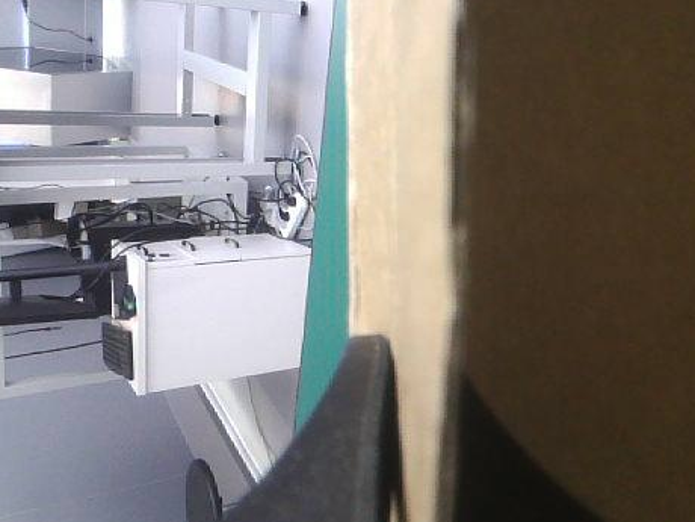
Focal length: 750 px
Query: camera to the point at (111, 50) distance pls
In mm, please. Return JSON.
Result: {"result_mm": 4659}
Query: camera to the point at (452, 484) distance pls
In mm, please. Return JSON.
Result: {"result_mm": 78}
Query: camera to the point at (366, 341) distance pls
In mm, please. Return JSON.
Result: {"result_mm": 115}
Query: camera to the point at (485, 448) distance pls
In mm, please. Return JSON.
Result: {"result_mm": 84}
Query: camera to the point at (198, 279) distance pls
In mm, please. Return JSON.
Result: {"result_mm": 2940}
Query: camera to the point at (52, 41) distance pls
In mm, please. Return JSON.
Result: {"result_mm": 4475}
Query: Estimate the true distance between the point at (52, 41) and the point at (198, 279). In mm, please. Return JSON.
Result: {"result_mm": 2366}
